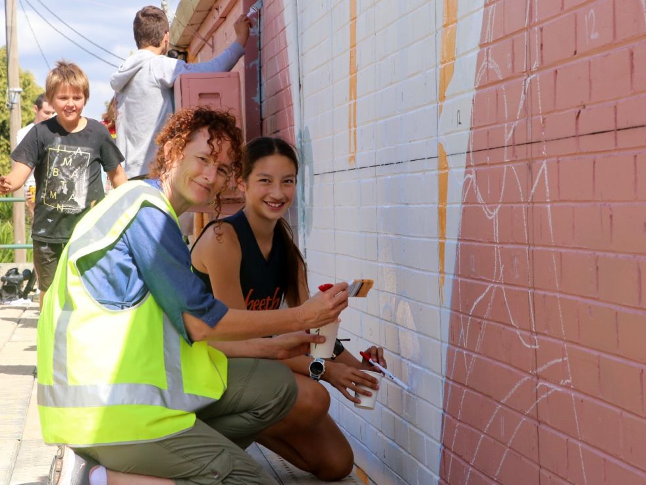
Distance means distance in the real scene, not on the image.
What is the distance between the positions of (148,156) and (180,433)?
3.50m

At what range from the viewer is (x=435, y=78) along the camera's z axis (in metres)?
3.25

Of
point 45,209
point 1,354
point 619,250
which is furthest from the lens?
point 1,354

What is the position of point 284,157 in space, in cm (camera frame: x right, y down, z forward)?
(-17, -38, 417)

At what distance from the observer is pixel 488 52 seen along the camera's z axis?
2831 mm

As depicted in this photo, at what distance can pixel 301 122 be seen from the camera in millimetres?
5275

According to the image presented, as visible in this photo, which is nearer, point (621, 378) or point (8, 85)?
point (621, 378)

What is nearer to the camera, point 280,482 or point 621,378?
point 621,378

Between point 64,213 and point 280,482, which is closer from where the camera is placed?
point 280,482

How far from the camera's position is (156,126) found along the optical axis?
6.34m

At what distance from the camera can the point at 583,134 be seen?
90.8 inches

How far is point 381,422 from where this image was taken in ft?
13.2

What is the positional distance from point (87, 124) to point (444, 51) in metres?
3.52

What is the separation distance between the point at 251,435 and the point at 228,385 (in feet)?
0.84

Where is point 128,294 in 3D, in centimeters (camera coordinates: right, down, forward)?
(-63, 17, 304)

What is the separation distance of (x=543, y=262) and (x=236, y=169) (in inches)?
53.4

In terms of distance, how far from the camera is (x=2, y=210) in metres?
21.6

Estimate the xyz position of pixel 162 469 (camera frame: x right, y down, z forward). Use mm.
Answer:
(-536, 760, 3141)

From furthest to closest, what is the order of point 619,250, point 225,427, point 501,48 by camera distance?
point 225,427, point 501,48, point 619,250

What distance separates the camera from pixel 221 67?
20.3 feet

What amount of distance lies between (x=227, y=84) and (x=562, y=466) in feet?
13.9

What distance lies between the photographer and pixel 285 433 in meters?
3.97

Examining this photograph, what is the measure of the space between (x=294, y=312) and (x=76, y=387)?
0.76m
